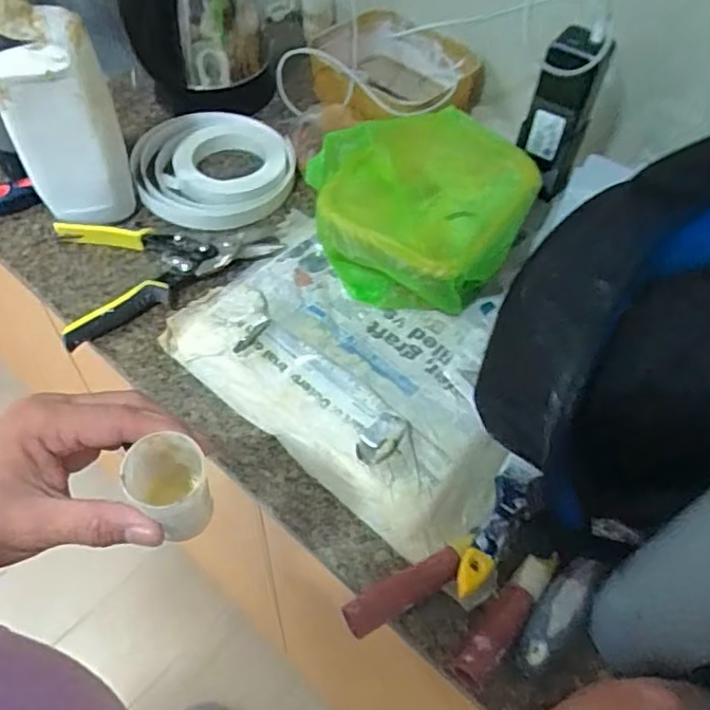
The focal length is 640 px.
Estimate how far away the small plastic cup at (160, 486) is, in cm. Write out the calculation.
Edges: (169, 430), (169, 541)
Physical span ≈ 5.8 cm
Span in pixels = 541 - 430 = 111 px
Distance from the camera = focal length * physical span / span in pixels = 640 * 5.8 / 111 = 33.4 cm
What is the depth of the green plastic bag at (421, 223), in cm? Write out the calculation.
Edges: (305, 180), (541, 180)
Physical span ≈ 23.7 cm
Span in pixels = 541 - 305 = 236 px
Distance from the camera = focal length * physical span / span in pixels = 640 * 23.7 / 236 = 64.3 cm
